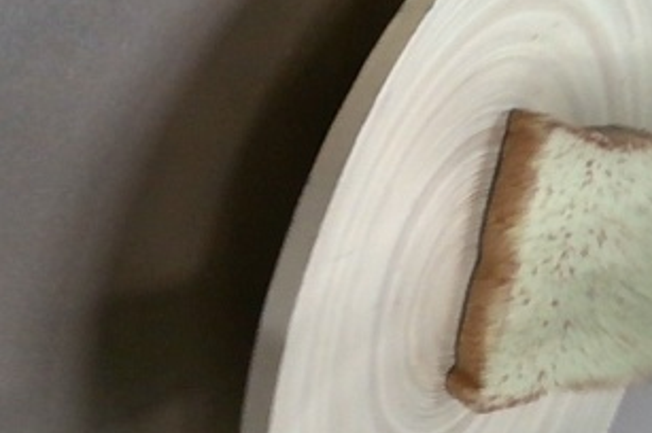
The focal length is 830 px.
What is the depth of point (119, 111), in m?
0.189
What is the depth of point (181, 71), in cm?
20.0
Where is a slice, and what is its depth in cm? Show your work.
Position in the image: (614, 230)
Edges: (579, 388), (639, 132)
Span in the image = √((639 - 579)² + (388 - 132)²) = 263 px
Physical span ≈ 11.2 cm
Depth = focal length · physical span / span in the image = 830 · 11.2 / 263 = 35.3 cm
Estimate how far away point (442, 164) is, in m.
0.275
